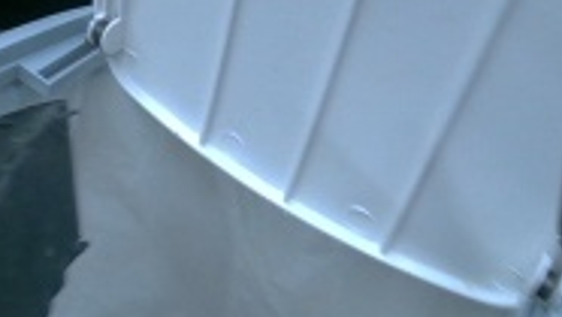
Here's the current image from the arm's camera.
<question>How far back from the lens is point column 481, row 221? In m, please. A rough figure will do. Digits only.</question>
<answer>0.18</answer>
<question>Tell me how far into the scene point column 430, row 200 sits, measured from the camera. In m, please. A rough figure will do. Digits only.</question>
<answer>0.18</answer>
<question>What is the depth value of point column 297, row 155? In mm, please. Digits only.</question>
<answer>197</answer>
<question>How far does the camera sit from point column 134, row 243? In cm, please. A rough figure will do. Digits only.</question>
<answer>28</answer>
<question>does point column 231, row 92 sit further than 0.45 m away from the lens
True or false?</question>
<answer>false</answer>
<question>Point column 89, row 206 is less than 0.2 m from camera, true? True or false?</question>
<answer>false</answer>
